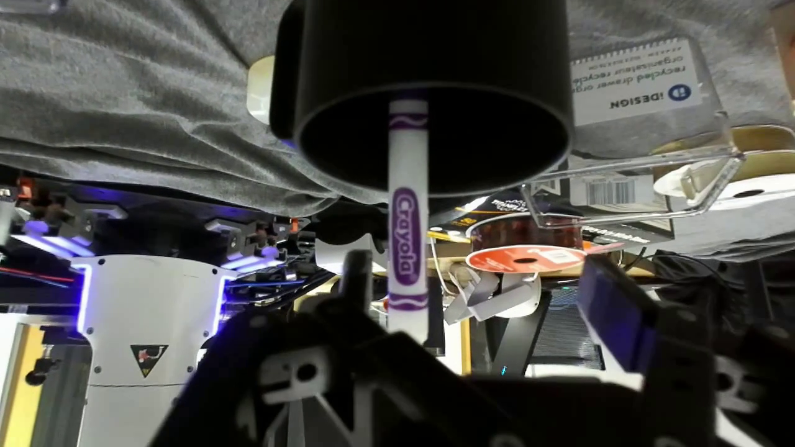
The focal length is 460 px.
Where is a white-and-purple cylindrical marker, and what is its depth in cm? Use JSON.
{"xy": [407, 308], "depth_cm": 15.3}
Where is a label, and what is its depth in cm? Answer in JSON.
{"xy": [636, 81], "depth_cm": 23.6}
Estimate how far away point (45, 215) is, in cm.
44.8
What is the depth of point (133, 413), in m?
0.485
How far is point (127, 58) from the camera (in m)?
0.262
